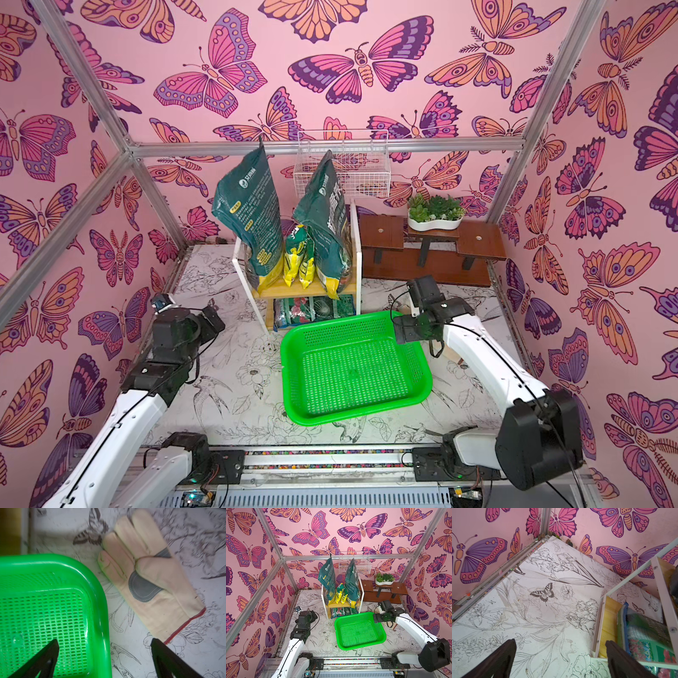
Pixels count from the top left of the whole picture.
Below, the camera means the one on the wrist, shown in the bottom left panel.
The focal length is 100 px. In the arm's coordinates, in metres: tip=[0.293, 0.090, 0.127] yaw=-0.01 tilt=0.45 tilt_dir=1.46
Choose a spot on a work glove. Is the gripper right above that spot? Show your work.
Work glove: at (149, 576)
Spot straight below the gripper: (105, 634)
Gap right in the image ~ 0.092 m
Gap up in the image ~ 0.074 m
Image right, in the arm's axes = (cos(yaw), sin(yaw)) = (cos(-0.01), sin(-0.01)) = (1.000, -0.010)
Image up, in the arm's axes = (-sin(yaw), cos(yaw)) = (0.010, 1.000)
Move = gap right * image right + gap up * image up = 0.092 * (1.000, -0.010) + 0.074 * (0.010, 1.000) = (0.093, 0.073) m
Target = tip + move = (0.293, 0.090) + (0.093, 0.073) = (0.386, 0.163) m
Length of the move = sqrt(0.093**2 + 0.073**2) = 0.118 m
Lined up (within 0.02 m)? 0.118 >= 0.02, so no
